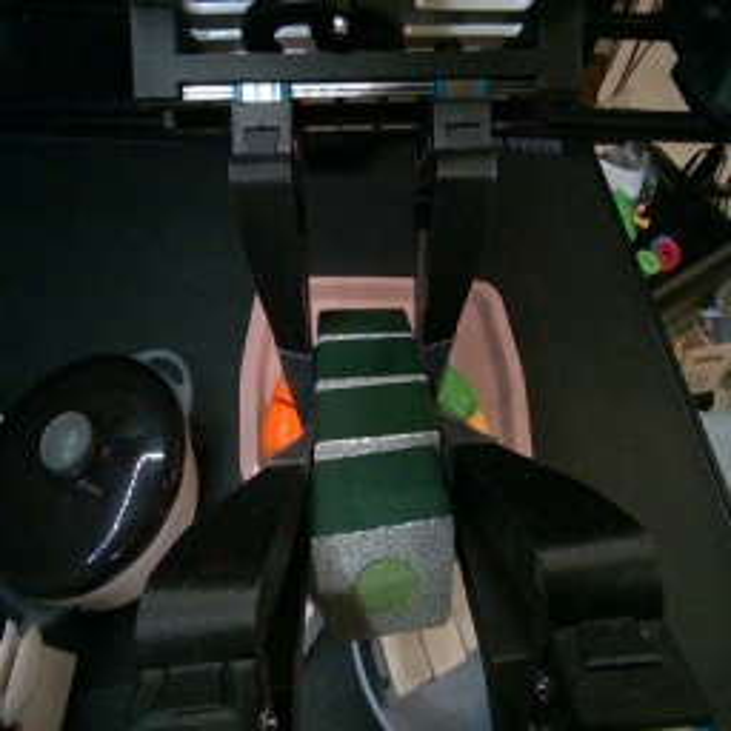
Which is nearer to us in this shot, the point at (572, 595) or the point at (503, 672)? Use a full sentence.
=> Between the point at (572, 595) and the point at (503, 672), the one that comes first in depth is the point at (572, 595).
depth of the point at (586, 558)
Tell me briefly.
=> The depth of the point at (586, 558) is 7.3 centimetres.
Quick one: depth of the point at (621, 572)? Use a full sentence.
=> The z-distance from the camera to the point at (621, 572) is 7.3 centimetres.
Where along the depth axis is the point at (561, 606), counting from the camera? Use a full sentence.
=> From the look of it, the point at (561, 606) is 7.2 centimetres from the camera.
